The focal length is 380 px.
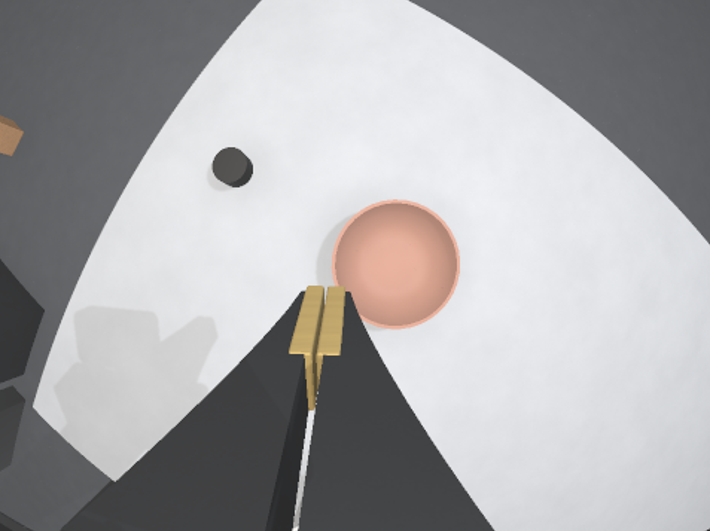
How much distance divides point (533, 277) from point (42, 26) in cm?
173.8

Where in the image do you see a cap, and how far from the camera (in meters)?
(232, 167), 0.324 meters

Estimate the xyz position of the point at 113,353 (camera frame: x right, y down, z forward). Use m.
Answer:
(-0.260, 0.101, 0.353)

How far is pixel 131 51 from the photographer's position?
925mm

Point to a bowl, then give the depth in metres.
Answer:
[396,264], 0.353 metres

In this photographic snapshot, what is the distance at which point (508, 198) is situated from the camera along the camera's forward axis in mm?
358

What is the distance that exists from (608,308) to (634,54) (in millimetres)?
1236

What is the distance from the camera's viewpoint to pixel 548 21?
956 millimetres

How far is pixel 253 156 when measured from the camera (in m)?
0.350

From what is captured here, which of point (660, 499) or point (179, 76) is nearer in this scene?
point (660, 499)

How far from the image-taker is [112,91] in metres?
0.929

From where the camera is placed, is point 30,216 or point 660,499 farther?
point 30,216

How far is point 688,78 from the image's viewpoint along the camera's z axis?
97.8cm

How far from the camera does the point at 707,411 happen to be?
380 mm

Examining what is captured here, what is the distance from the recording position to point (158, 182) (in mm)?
348

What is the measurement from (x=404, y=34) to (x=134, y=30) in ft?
3.544

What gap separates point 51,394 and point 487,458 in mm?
519

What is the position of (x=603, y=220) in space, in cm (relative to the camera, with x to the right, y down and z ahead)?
(27.7, -4.4, 36.2)
